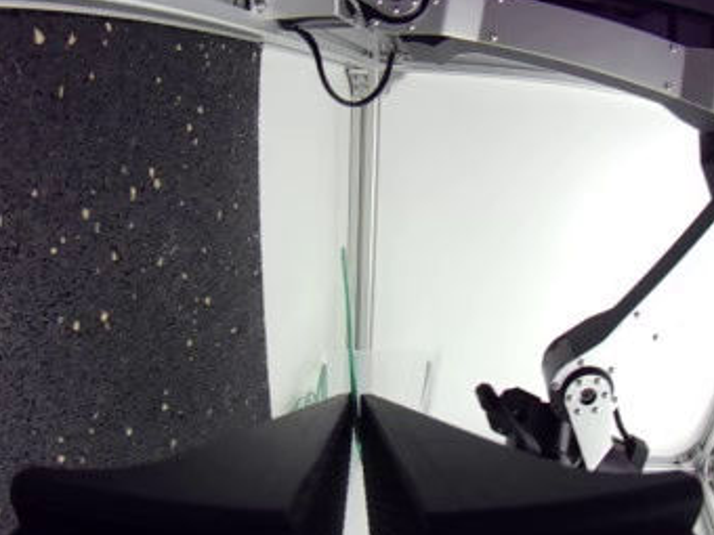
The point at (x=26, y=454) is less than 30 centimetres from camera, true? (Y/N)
Y

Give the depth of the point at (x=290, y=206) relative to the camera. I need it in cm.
Around 51.4 centimetres

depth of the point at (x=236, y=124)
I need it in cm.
Around 35.2 centimetres

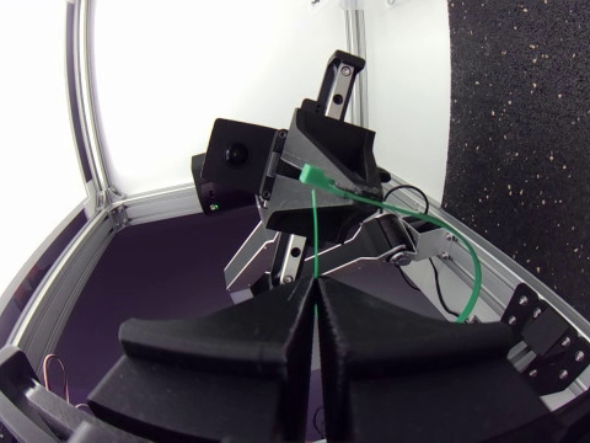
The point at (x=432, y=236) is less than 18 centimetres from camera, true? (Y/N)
N

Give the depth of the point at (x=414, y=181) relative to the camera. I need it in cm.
Around 56.2 centimetres

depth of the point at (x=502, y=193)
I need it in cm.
Around 31.5 centimetres

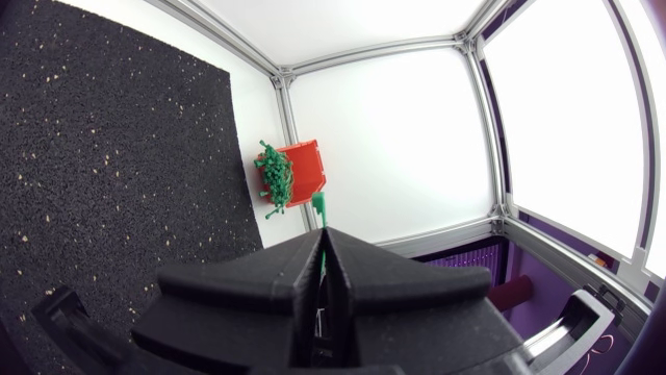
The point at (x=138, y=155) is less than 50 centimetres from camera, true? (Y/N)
Y

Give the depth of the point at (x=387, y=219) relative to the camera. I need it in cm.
Around 84.1 centimetres

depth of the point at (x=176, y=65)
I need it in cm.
Around 30.9 centimetres

